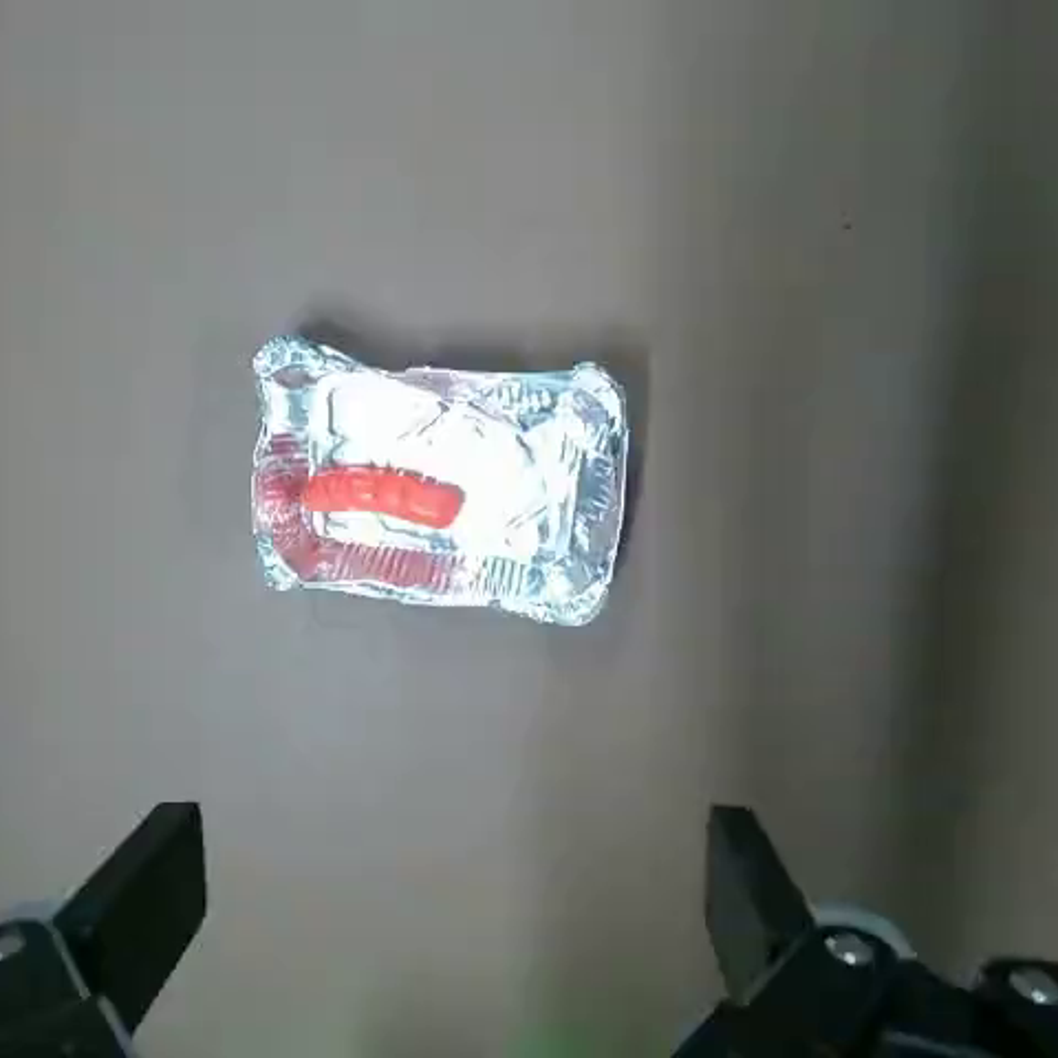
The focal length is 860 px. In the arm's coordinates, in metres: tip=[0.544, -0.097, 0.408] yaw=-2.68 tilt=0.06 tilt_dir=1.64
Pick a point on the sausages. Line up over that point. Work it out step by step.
Sausages: pixel (382, 494)
Going straight down, the gripper lands at: (519, 505)
Gap right in the picture ≈ -0.087 m
Gap up in the picture ≈ 0.007 m
Picture right, in the arm's axes = (cos(yaw), sin(yaw)) = (cos(-2.68), sin(-2.68)) = (-0.895, -0.445)
Picture up, in the arm's axes = (-sin(yaw), cos(yaw)) = (0.445, -0.895)
Move = gap right · picture right + gap up · picture up = -0.087 · (-0.895, -0.445) + 0.007 · (0.445, -0.895) = (0.081, 0.032) m
Target = tip + move = (0.544, -0.097) + (0.081, 0.032) = (0.625, -0.065) m
Length of the move = √(0.081² + 0.032²) = 0.087 m
Lined up before the move (within 0.02 m)? 0.087 ≥ 0.02, so no
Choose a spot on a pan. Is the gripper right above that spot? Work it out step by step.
Pan: pixel (536, 494)
Going straight down, the gripper lands at: (519, 505)
Gap right in the picture ≈ 0.011 m
Gap up in the picture ≈ 0.007 m
Picture right, in the arm's axes = (cos(yaw), sin(yaw)) = (cos(-2.68), sin(-2.68)) = (-0.895, -0.445)
Picture up, in the arm's axes = (-sin(yaw), cos(yaw)) = (0.445, -0.895)
Move = gap right · picture right + gap up · picture up = 0.011 · (-0.895, -0.445) + 0.007 · (0.445, -0.895) = (-0.007, -0.011) m
Target = tip + move = (0.544, -0.097) + (-0.007, -0.011) = (0.537, -0.108) m
Length of the move = √((-0.007)² + (-0.011)²) = 0.013 m
Lined up (within 0.02 m)? 0.013 < 0.02, so yes
